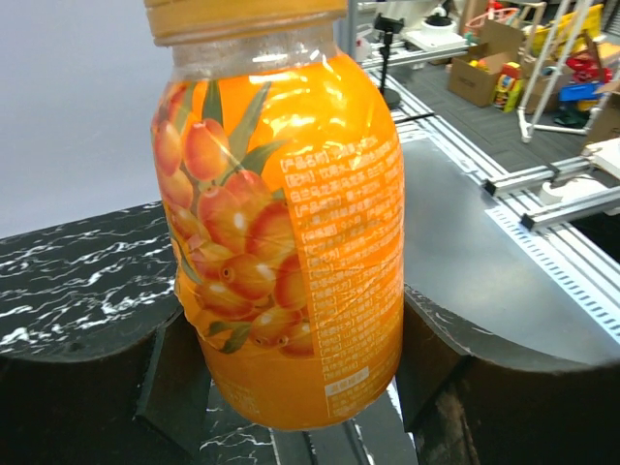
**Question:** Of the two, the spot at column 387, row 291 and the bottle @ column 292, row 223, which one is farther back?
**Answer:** the spot at column 387, row 291

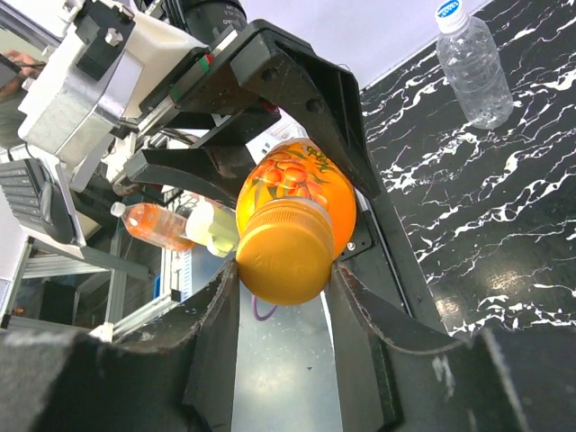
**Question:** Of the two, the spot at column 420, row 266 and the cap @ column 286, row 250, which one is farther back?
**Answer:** the spot at column 420, row 266

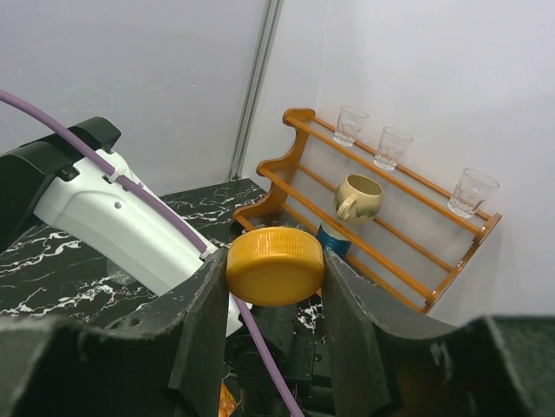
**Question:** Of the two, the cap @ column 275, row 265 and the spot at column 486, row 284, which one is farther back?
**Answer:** the spot at column 486, row 284

